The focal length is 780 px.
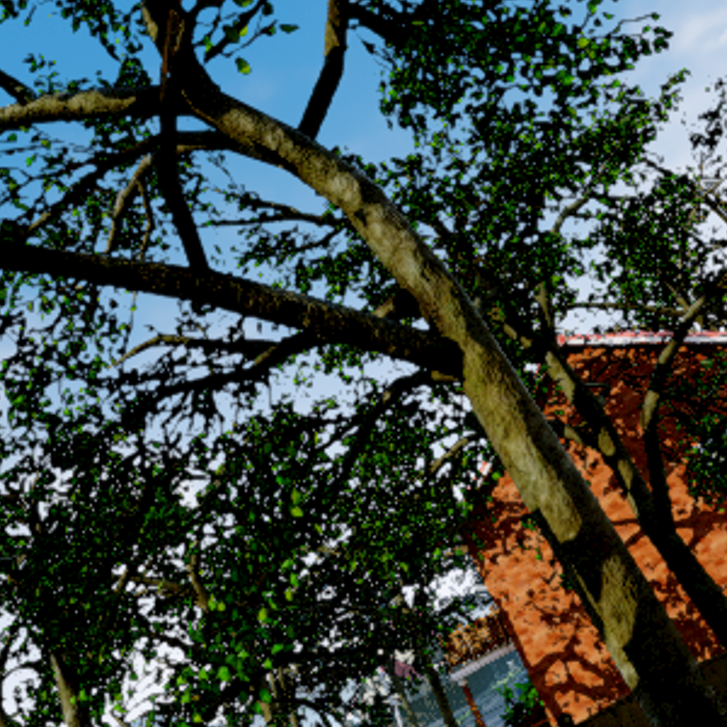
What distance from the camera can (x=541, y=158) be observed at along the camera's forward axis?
11.9 metres

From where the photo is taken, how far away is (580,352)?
21417 mm

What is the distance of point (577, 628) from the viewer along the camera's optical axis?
20.5 meters

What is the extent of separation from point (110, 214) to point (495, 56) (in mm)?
7308

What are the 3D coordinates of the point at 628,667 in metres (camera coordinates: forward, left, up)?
(5.43, -1.77, -1.96)

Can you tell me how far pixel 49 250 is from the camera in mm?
5571

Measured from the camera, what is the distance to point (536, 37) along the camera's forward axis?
322 inches

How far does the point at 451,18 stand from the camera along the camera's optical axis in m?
7.40

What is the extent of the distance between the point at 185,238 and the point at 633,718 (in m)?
13.0

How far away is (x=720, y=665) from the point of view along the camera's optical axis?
1433cm

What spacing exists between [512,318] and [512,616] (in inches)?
374

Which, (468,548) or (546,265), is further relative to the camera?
(468,548)

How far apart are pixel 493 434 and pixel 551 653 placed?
16.4 meters

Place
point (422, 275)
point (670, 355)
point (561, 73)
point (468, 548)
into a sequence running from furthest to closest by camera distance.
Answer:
point (468, 548)
point (670, 355)
point (561, 73)
point (422, 275)

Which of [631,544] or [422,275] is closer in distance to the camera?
[422,275]

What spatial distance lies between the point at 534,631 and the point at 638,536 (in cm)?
360

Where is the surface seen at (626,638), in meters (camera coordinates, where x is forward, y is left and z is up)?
(5.40, -1.75, -1.77)

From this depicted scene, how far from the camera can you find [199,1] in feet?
14.7

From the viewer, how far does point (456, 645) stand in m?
24.7

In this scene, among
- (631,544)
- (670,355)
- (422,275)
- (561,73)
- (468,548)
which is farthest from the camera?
(468,548)

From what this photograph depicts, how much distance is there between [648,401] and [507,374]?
821cm

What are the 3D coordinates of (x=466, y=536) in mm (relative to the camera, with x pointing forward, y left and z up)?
(21925, -2863, -4528)

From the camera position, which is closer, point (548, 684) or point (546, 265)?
point (546, 265)
